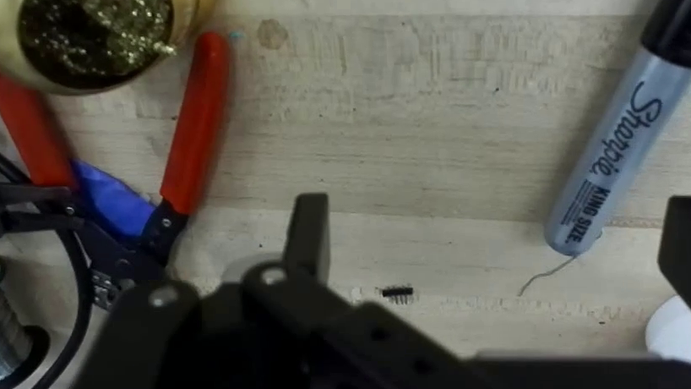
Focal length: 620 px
The marker @ <622, 143> and the cup @ <686, 337>: distance?
Options: 5.3 cm | 9.8 cm
=> 9.8 cm
Between the marker @ <622, 143> and the cup @ <686, 337>, what's closest to the camera?
Options: the marker | the cup
=> the marker
I'm trying to figure out if the spot at <89, 66> or the spot at <483, 111> is closer to the camera. Which?
Options: the spot at <483, 111> | the spot at <89, 66>
=> the spot at <89, 66>
How far off is the spot at <340, 315> from whoever took this picture?
Options: 10.0 cm | 5.8 cm | 2.0 cm | 3.4 cm
=> 10.0 cm
